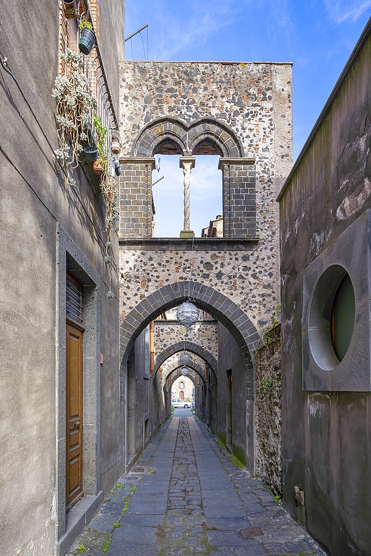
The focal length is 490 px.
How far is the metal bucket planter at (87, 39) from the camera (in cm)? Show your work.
Opposite edges: (89, 28), (84, 54)
Actual size ≈ 24.3 cm
Size in pixels = sqrt((89 - 84)^2 + (54 - 28)^2) = 26 px
Depth = focal length * actual size / size in pixels = 490 * 24.3 / 26 = 458.0 cm
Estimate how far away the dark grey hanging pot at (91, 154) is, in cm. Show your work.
Opposite edges: (91, 145), (91, 161)
Actual size ≈ 14.4 cm
Size in pixels = 161 - 145 = 16 px
Depth = focal length * actual size / size in pixels = 490 * 14.4 / 16 = 441.0 cm
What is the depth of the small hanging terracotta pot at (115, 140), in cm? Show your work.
Opposite edges: (115, 129), (115, 154)
Actual size ≈ 32.6 cm
Size in pixels = 154 - 129 = 25 px
Depth = focal length * actual size / size in pixels = 490 * 32.6 / 25 = 639.0 cm
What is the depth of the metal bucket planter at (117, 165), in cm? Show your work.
Opposite edges: (115, 155), (119, 176)
Actual size ≈ 28.6 cm
Size in pixels = sqrt((119 - 115)^2 + (176 - 155)^2) = 21 px
Depth = focal length * actual size / size in pixels = 490 * 28.6 / 21 = 667.3 cm
